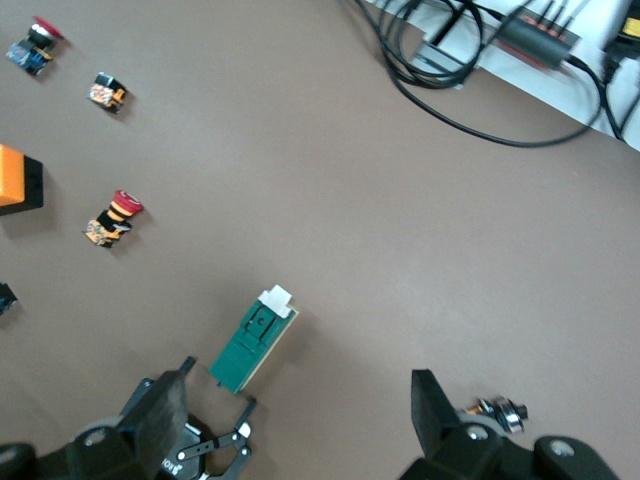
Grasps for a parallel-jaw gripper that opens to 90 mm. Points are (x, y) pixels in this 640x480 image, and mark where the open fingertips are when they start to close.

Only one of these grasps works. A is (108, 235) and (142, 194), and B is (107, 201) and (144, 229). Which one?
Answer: B

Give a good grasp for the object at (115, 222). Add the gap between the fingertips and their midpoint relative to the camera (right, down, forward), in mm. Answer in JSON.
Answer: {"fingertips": [[100, 249], [139, 196]], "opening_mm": 89, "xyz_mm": [-275, -25, 522]}

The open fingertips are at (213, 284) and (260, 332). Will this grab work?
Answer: No

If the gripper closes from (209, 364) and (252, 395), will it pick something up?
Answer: No

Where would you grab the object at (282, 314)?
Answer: [[237, 319], [278, 353]]

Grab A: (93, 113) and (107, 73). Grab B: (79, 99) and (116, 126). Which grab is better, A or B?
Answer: A

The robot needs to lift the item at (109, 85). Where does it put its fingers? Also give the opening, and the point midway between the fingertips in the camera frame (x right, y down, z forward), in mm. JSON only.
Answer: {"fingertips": [[95, 121], [124, 69]], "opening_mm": 88, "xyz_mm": [-311, -214, 561]}

